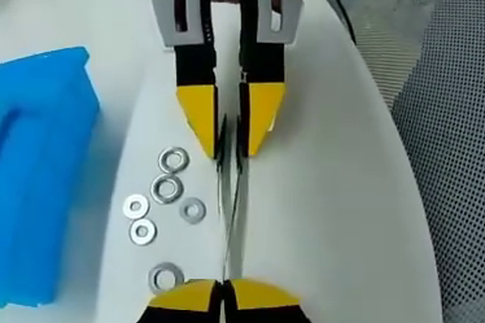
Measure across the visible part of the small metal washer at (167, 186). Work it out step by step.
Real size ≈ 1.9 cm
Opposite edges: (154, 200), (176, 178)
Size in the image = √((176 − 154)² + (200 − 178)²) = 31 px
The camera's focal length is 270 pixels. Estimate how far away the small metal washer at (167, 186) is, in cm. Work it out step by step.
Depth = focal length × real size / size in the image = 270 × 1.9 / 31 = 16.5 cm
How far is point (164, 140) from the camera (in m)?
0.182
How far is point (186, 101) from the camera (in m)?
0.146
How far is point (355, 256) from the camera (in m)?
0.136
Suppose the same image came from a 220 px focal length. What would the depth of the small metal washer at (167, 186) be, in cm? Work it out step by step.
Depth = focal length × real size / size in the image = 220 × 1.9 / 31 = 13.5 cm
